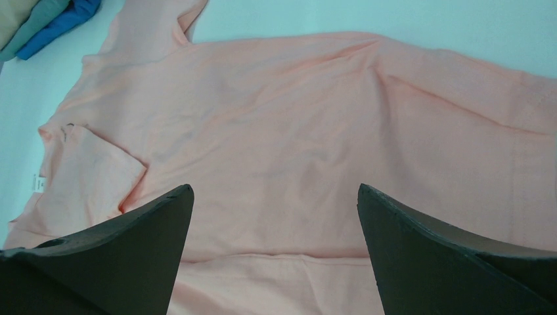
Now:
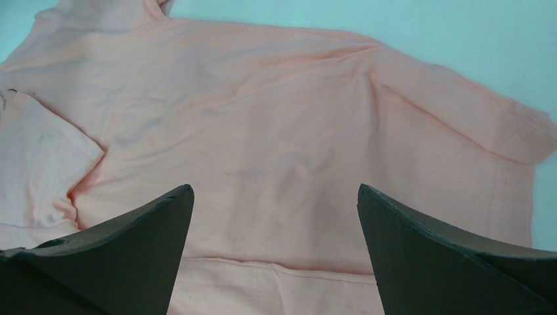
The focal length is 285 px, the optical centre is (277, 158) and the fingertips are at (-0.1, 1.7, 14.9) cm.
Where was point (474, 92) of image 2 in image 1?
[481, 70]
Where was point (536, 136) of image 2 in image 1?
[548, 103]
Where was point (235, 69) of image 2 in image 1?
[252, 81]
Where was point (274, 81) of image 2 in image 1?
[288, 86]
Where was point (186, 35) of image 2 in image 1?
[208, 56]
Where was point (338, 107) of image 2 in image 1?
[349, 102]
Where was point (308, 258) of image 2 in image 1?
[334, 247]
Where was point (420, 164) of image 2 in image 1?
[434, 146]
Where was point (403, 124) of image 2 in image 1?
[413, 110]
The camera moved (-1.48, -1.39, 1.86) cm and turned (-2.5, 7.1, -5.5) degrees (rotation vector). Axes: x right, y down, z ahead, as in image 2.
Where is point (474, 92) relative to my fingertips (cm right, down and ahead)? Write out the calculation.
In image 1: (481, 70)
Lens distortion: small
With the camera's turn undone = (481, 70) rotated by (2.5, -7.1, 5.5) degrees = (441, 81)
Shift in x = 441 − 474 = -33 px
Pixels from centre = 441 − 277 = 164 px
Depth = (focal length × move right − pixels from centre × move ahead) / shift = (285 × (-1.48) − 164 × 1.86) / (-33) = (-421.8 − 305.04) / (-33) = -726.84 / (-33) = 22.0 cm
Right of the camera ≈ 15.5 cm
Down from the camera ≈ -5.2 cm
Offset = (right, down, depth) − fingertips = (15.5, -5.2, 22.0) − (-0.1, 1.7, 14.9) = (15.6, -6.9, 7.1) cm
Between the fingers? no
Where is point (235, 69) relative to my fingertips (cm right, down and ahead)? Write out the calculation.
In image 1: (252, 81)
Lens distortion: small
With the camera's turn undone = (252, 81) rotated by (2.5, -7.1, 5.5) degrees = (224, 62)
Shift in x = 224 − 235 = -11 px
Pixels from centre = 224 − 277 = -53 px
Depth = (focal length × move right − pixels from centre × move ahead) / shift = (285 × (-1.48) − (-53) × 1.86) / (-11) = (-421.8 − (-98.58)) / (-11) = -323.22 / (-11) = 29.4 cm
Right of the camera = (x − centre x) × depth / focal length = (235 − 277) × 29.4 / 285 = -4.3 cm
Down from the camera = (y − centre y) × depth / focal length = (69 − 158) × 29.4 / 285 = -9.2 cm
Offset = (right, down, depth) − fingertips = (-4.3, -9.2, 29.4) − (-0.1, 1.7, 14.9) = (-4.2, -10.9, 14.5) cm
Between the fingers? no
